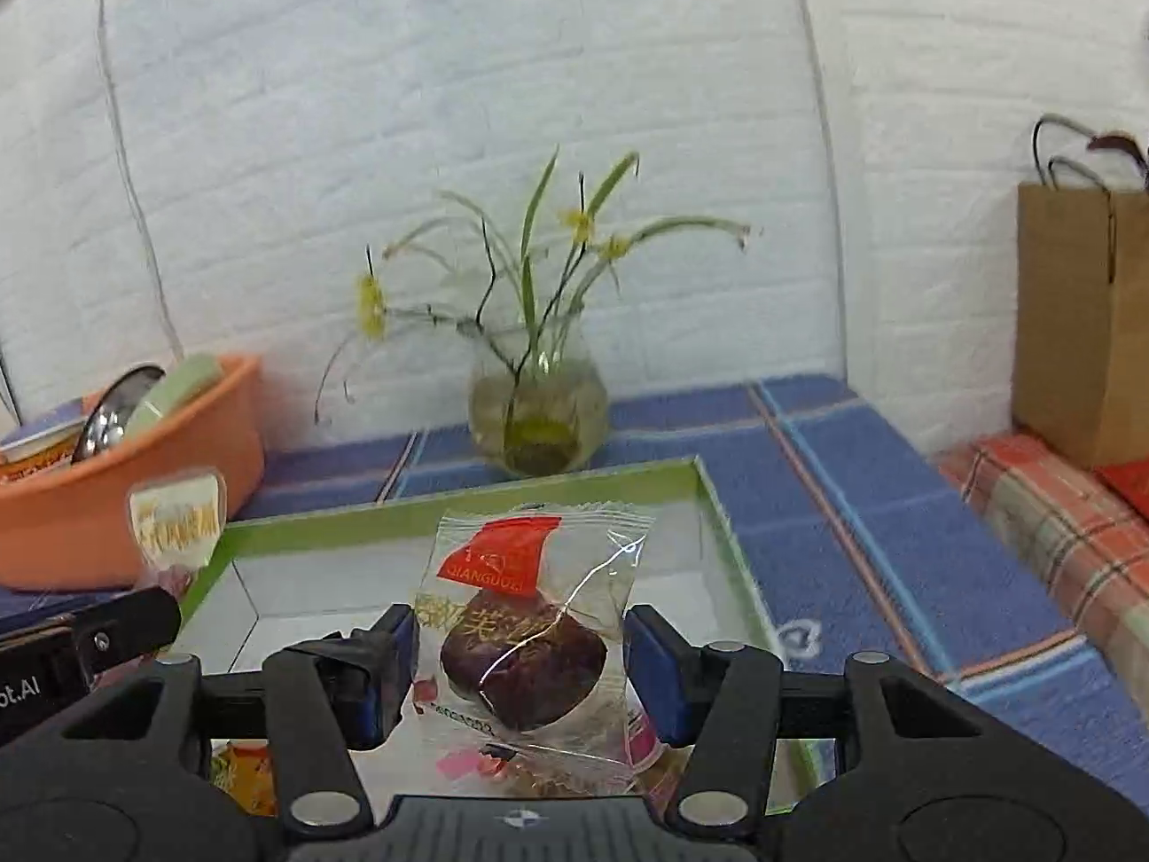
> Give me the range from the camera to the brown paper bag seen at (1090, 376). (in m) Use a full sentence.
The distance between the lens and the brown paper bag seen at (1090, 376) is 0.430 meters.
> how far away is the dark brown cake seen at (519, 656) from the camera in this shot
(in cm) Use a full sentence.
The distance from the camera to the dark brown cake seen at (519, 656) is 12.2 centimeters.
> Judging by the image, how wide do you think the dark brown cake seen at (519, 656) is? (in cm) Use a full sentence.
The breadth of the dark brown cake seen at (519, 656) is about 2.9 centimeters.
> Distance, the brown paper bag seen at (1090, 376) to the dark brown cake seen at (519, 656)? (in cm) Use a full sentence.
The straight-line distance between the brown paper bag seen at (1090, 376) and the dark brown cake seen at (519, 656) is 60.5 centimeters.
